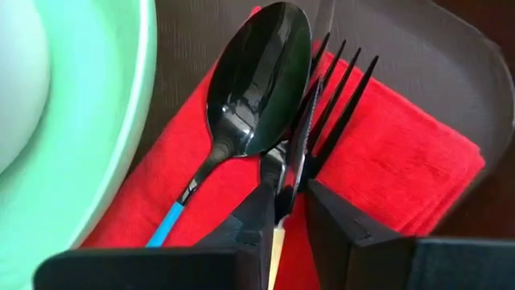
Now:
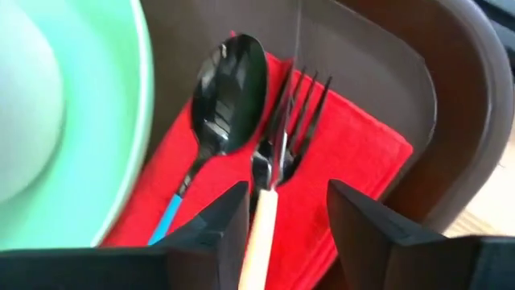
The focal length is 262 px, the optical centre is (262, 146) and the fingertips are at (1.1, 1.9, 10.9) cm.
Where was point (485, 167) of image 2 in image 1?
out of view
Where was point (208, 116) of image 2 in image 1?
[228, 104]
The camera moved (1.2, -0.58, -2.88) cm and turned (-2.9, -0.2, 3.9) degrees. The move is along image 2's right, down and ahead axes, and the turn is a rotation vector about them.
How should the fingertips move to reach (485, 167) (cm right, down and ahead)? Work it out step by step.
Same point in image 1: out of view, so can't triangulate
Estimated depth ≈ 11.6 cm
Right of the camera = (x - centre x) × depth / focal length = (485 - 262) × 11.6 / 262 = 9.9 cm
Down from the camera = (y - centre y) × depth / focal length = (167 - 146) × 11.6 / 262 = 0.9 cm
From the fingertips = (right, down, depth) - fingertips = (9.9, 0.9, 11.6) - (1.1, 1.9, 10.9) = (8.8, -1.0, 0.7) cm
Is that point where the fingertips would close? no
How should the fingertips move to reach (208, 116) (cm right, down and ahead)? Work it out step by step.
Same point in image 1: (228, 104)
Lens distortion: small
Without the rotation = (228, 104) rotated by (2.9, 0.2, -3.9) degrees = (225, 93)
Parallax in y = 93 - 116 = -23 px
Pixels from centre = 93 - 146 = -53 px
Depth = (focal length × move down - pixels from centre × move ahead) / parallax = (262 × (-0.58) - (-53) × (-2.88)) / (-23) = (-151.96 - 152.64) / (-23) = -304.6 / (-23) = 13.2 cm
Right of the camera = (x - centre x) × depth / focal length = (208 - 262) × 13.2 / 262 = -2.7 cm
Down from the camera = (y - centre y) × depth / focal length = (116 - 146) × 13.2 / 262 = -1.5 cm
From the fingertips = (right, down, depth) - fingertips = (-2.7, -1.5, 13.2) - (1.1, 1.9, 10.9) = (-3.8, -3.4, 2.3) cm
Is that point where the fingertips would close? no
